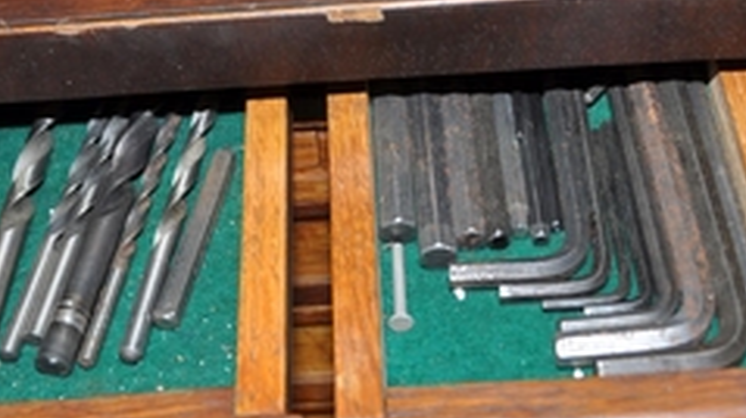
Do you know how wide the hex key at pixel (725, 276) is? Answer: About 55 millimeters.
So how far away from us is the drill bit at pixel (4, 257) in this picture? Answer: About 789 millimeters.
